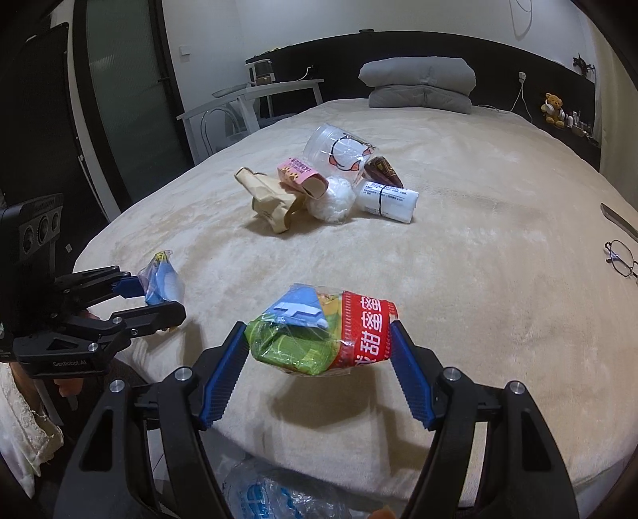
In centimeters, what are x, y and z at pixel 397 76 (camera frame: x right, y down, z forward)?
(46.1, -106.2, 101.1)

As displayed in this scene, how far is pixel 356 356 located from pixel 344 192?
7.74 inches

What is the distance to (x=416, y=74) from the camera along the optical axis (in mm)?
960

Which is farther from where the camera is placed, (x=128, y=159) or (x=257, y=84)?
(x=257, y=84)

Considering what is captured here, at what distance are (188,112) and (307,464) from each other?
5.306 ft

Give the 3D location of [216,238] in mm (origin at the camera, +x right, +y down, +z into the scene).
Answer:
(-126, -35, 293)

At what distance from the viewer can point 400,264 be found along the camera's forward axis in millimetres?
204

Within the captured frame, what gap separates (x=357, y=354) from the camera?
9.8 cm

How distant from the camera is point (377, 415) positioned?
13.6 centimetres

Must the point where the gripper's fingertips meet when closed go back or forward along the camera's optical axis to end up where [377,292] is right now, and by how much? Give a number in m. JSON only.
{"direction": "forward", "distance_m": 0.061}

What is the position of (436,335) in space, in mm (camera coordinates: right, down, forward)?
(87, 50, 156)

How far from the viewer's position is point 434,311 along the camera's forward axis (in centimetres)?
16.7

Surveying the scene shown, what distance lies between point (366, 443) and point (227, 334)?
14.7 cm

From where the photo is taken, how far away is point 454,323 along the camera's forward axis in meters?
0.157

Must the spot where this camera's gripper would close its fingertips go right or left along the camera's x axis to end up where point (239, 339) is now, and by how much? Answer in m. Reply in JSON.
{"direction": "left", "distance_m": 0.035}

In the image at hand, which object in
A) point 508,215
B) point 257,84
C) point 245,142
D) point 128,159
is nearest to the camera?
point 508,215

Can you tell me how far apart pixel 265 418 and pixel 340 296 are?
116mm

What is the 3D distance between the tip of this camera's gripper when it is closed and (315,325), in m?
0.030

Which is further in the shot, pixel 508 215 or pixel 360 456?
pixel 508 215

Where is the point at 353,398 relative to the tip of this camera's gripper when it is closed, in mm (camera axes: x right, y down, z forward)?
(24, 53, 18)

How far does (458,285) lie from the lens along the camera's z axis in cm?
17.5

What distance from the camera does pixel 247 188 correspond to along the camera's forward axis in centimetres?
26.1

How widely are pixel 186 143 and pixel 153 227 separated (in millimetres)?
1351

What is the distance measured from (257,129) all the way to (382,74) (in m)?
0.782

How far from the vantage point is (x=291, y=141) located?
25.53 inches

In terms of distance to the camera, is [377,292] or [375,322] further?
[377,292]

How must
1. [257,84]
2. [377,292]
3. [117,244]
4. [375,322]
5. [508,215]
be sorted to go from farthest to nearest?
[257,84]
[117,244]
[508,215]
[377,292]
[375,322]
